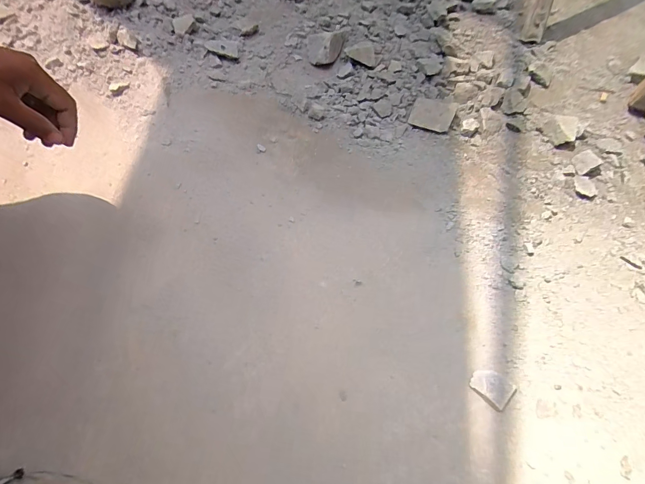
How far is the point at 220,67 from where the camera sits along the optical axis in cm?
75.2

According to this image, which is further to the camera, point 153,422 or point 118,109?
point 118,109

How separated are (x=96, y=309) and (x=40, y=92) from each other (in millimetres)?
286

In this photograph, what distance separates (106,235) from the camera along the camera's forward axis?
0.563m

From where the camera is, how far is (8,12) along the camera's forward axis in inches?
31.34

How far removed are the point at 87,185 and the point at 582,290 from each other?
0.815 metres

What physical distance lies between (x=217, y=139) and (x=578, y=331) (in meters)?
0.659

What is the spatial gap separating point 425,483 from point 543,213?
46.3cm

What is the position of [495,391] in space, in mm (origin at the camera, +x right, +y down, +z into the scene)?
(228, 196, 481)

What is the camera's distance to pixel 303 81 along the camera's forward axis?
74.3cm

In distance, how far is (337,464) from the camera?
45.5 cm

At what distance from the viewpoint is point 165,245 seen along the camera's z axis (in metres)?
0.564

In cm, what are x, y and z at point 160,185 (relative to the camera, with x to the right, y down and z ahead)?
(-27.1, -9.6, 61.5)

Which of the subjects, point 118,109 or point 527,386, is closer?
point 527,386

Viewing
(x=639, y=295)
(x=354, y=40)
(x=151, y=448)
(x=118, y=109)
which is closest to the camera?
(x=151, y=448)

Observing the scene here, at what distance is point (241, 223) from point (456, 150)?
1.374 feet

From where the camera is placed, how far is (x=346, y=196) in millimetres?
612

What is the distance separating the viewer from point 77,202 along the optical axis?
0.595 m

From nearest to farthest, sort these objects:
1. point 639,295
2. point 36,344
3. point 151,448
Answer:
point 151,448
point 36,344
point 639,295

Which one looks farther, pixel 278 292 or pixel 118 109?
pixel 118 109

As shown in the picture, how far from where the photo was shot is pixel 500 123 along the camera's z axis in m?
0.714

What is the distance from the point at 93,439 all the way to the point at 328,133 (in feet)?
1.893

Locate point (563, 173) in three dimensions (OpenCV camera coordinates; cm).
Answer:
(44.1, -12.6, 66.8)
